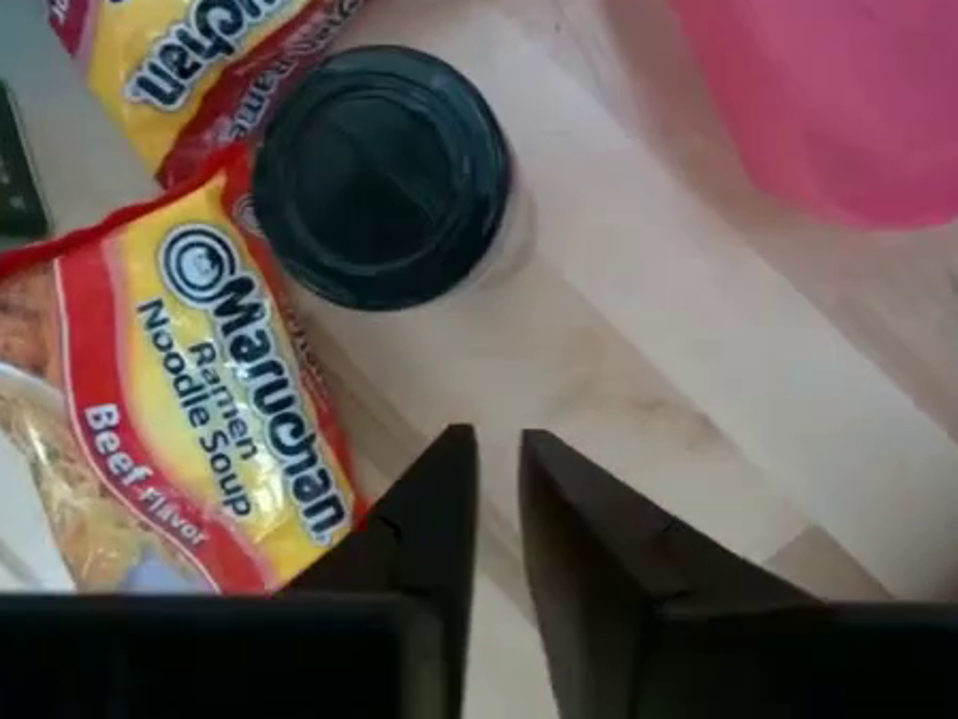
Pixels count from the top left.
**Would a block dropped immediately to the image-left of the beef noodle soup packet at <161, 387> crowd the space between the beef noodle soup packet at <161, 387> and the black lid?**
no

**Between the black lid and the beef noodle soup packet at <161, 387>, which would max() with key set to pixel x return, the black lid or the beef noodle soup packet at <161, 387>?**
the black lid

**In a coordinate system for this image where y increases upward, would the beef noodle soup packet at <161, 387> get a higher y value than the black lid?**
no

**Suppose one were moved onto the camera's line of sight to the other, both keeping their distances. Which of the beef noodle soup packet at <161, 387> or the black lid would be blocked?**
the beef noodle soup packet

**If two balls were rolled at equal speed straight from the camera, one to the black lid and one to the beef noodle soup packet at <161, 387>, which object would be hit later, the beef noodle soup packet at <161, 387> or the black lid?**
the beef noodle soup packet

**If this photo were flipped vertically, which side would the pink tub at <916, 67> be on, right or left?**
right

